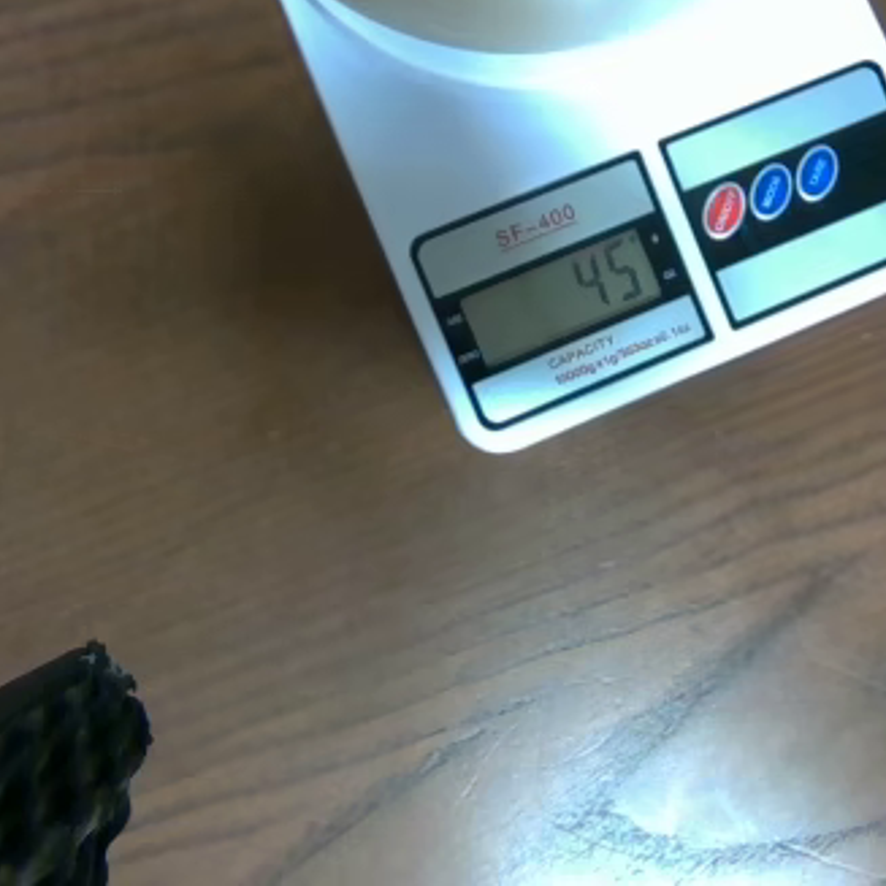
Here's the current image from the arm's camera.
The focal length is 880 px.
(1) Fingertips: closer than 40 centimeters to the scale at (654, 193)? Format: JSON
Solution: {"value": true}
